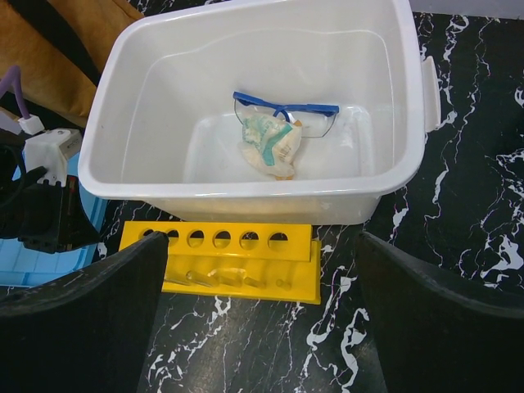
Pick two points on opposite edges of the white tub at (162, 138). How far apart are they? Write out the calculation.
Actual size ≈ 35.3 cm
Edge pixels: (91, 112), (439, 112)
Apparent size = 439 − 91 = 348 px
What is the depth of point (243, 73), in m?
0.44
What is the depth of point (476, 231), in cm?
38.1
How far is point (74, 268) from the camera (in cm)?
48.6
